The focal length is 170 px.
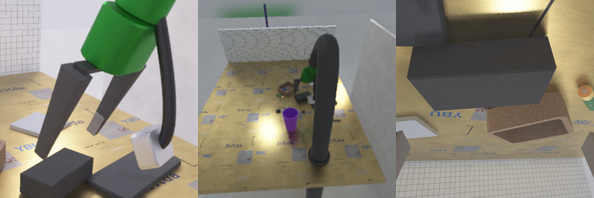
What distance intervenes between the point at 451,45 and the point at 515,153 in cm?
47.8

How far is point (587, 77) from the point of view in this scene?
17.3cm

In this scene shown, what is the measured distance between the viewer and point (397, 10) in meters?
0.09

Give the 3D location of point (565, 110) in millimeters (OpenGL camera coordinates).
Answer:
(77, -12, -190)

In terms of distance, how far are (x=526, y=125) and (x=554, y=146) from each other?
1.035 feet

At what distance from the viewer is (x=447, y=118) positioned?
0.24 meters

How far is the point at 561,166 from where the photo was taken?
0.69 metres

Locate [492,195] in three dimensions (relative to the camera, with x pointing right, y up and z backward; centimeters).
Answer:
(-1.0, -31.4, -56.6)

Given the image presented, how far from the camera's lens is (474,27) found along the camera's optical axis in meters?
0.11

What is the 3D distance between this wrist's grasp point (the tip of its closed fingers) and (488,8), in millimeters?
75

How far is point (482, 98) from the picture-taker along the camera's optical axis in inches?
5.32

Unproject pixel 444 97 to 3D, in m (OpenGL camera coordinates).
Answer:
(-0.038, 0.001, -0.129)

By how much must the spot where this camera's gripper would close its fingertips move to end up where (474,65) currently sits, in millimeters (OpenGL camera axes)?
(-14, 44, -13)

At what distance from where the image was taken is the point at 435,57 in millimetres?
114

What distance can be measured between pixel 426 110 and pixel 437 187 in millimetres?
414

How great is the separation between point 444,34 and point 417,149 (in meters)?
0.36

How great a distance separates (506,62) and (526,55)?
0.046 ft

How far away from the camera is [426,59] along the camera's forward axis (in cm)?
11.3

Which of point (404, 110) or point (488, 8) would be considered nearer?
point (488, 8)

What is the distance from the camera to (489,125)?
216 mm

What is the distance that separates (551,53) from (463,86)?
6.3cm
